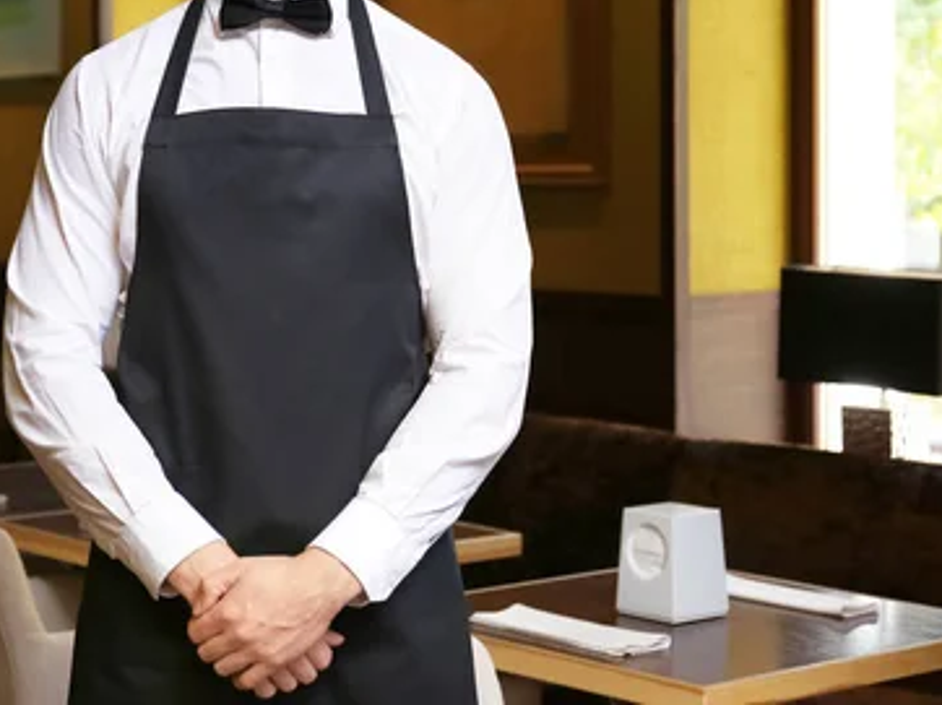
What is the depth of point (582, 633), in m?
3.36
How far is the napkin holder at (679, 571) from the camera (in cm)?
352.1
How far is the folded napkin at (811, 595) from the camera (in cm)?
363.1
